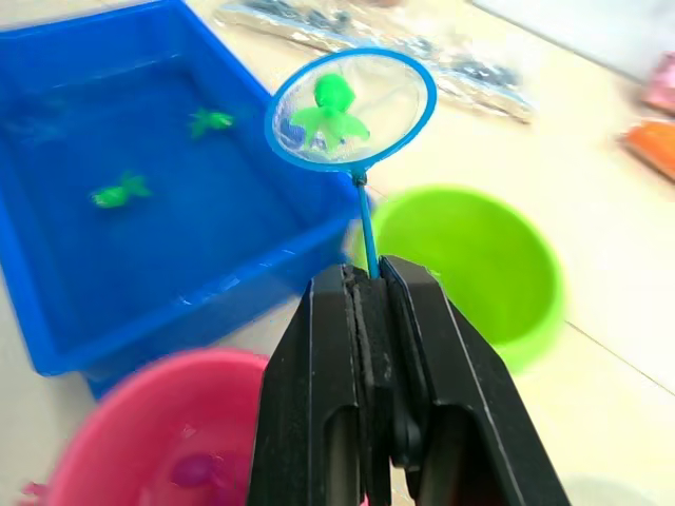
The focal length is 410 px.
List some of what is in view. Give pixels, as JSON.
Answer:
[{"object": "net", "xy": [350, 109]}]

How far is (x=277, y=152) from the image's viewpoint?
0.177 metres

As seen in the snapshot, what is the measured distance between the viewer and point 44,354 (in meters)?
0.192

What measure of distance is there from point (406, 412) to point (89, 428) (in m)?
0.148

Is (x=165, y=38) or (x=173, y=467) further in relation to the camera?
(x=165, y=38)

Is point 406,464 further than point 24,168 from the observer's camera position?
No

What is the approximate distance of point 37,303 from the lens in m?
0.204

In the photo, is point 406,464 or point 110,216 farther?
point 110,216

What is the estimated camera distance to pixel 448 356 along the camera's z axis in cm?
6.1

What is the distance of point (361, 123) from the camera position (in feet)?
0.576

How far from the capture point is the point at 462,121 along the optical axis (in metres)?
0.460

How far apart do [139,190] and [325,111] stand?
0.714 feet

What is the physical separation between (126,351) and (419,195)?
184 mm

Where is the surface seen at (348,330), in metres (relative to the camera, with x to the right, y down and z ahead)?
(0.002, 0.013, 0.066)

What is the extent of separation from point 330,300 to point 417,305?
0.015 m

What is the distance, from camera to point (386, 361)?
0.213ft

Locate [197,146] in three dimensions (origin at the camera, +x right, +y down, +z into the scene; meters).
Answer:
(-0.124, -0.092, 0.362)

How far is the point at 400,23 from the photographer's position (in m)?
0.540
